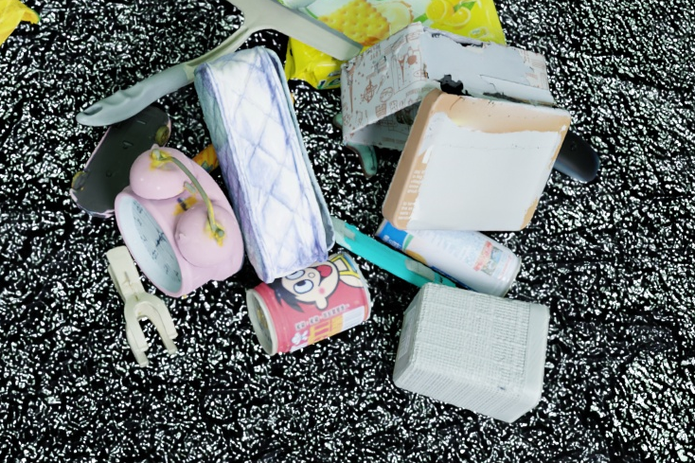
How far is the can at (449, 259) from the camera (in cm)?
83.4
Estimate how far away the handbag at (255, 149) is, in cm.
74.4
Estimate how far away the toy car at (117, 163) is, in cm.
80.5
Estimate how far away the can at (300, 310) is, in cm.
76.5
